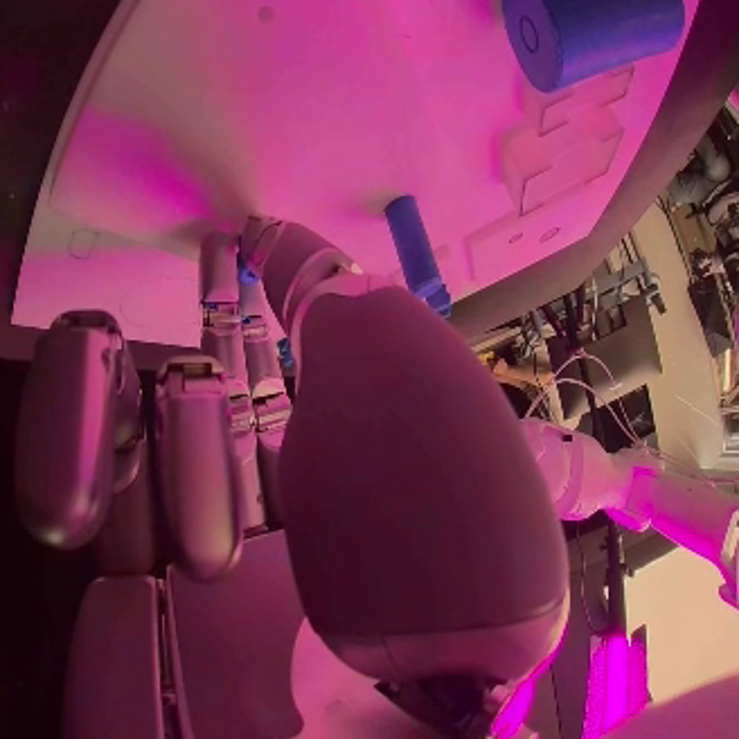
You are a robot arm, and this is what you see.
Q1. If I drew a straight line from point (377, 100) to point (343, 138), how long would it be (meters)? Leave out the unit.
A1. 0.019

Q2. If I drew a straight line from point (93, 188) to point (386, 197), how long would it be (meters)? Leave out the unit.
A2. 0.135

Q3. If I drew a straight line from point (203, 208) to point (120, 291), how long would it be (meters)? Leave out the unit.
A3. 0.075

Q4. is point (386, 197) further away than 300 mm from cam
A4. No.

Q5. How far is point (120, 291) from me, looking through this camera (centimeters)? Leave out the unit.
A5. 12.9

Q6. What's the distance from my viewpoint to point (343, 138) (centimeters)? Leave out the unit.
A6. 10.6

